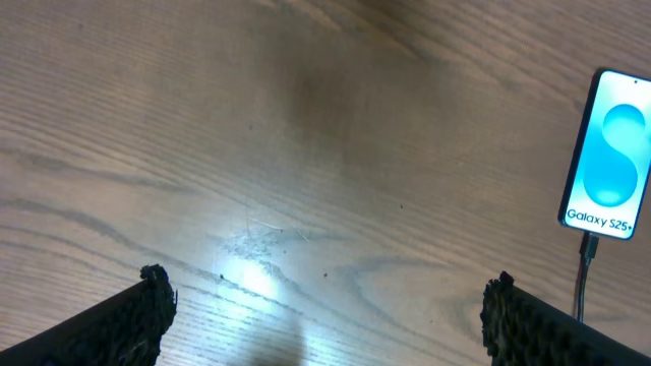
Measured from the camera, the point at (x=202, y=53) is 29.5 cm away.
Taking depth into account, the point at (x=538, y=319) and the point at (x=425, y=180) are 24.8 cm apart.
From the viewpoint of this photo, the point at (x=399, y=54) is 31.0 cm away.
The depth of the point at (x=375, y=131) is 31.0 cm.
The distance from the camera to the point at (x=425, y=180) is 31.5 cm.
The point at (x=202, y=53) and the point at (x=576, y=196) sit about 38.1 cm from each other.
